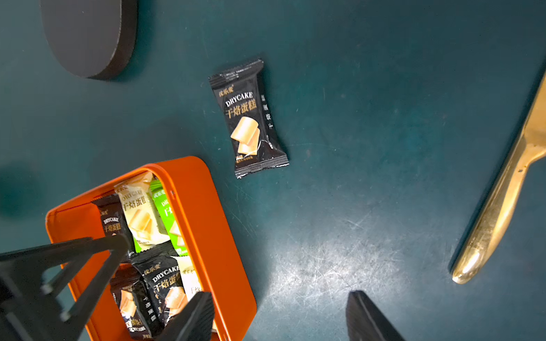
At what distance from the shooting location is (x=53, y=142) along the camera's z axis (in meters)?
0.323

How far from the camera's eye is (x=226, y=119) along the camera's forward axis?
21.3 cm

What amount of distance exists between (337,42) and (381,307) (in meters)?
0.216

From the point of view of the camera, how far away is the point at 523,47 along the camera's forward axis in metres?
0.155

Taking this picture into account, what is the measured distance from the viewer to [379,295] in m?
0.208

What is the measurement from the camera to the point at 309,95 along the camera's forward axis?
0.661 ft

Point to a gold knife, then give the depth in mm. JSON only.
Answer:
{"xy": [525, 142], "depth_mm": 157}

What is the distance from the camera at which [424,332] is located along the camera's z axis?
0.201 m

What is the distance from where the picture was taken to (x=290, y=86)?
0.206 meters

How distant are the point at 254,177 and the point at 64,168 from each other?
0.290m

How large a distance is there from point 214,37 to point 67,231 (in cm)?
26.7

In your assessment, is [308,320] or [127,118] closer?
[308,320]

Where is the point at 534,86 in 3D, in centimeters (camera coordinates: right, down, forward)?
(17.1, -5.1, 15.6)

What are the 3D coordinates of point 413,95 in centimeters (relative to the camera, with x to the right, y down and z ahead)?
(10.5, -5.2, 17.7)

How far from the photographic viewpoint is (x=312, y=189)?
0.213 metres

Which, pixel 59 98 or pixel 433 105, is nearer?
pixel 433 105

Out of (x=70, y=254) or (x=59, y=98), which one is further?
(x=59, y=98)
